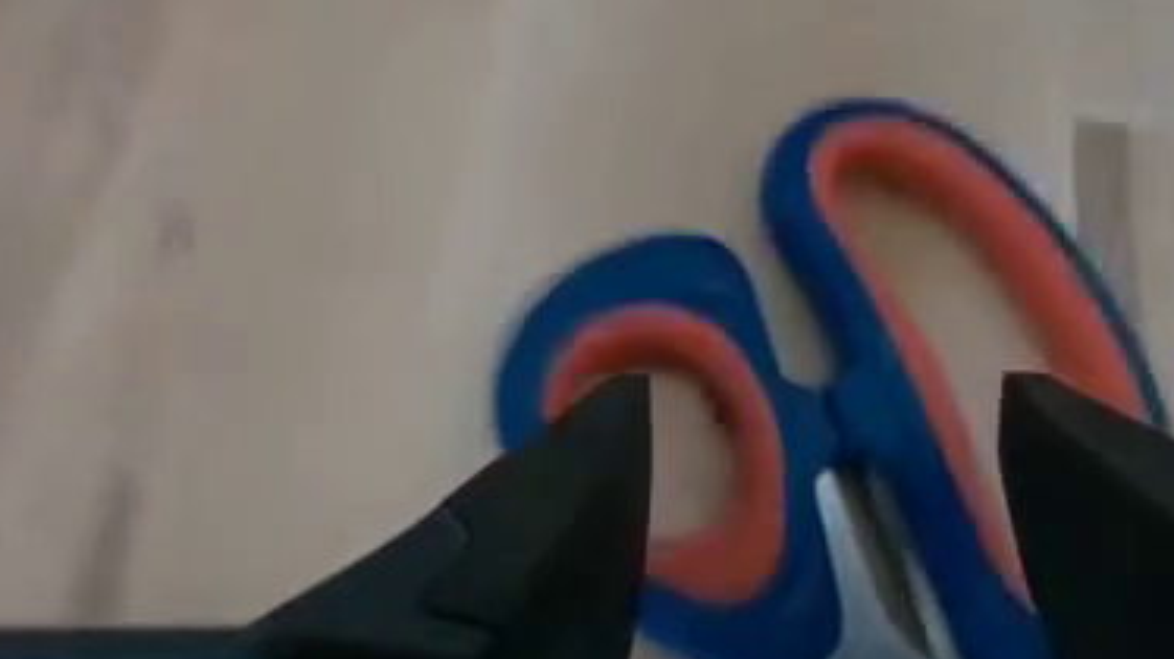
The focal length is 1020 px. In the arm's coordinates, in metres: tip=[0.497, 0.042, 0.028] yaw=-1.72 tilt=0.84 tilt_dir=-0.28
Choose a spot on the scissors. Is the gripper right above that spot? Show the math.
Scissors: at (880, 412)
Going straight down, the gripper lands at: (791, 460)
Error right in the image ≈ 0.011 m
Error up in the image ≈ 0.006 m
Image right, in the arm's axes = (cos(yaw), sin(yaw)) = (cos(-1.72), sin(-1.72)) = (-0.149, -0.989)
Image up, in the arm's axes = (-sin(yaw), cos(yaw)) = (0.989, -0.149)
Move = error right × image right + error up × image up = 0.011 × (-0.149, -0.989) + 0.006 × (0.989, -0.149) = (0.004, -0.012) m
Target = tip + move = (0.497, 0.042) + (0.004, -0.012) = (0.501, 0.030) m
Length of the move = √(0.004² + (-0.012)²) = 0.013 m
Lined up (within 0.02 m)? 0.013 < 0.02, so yes
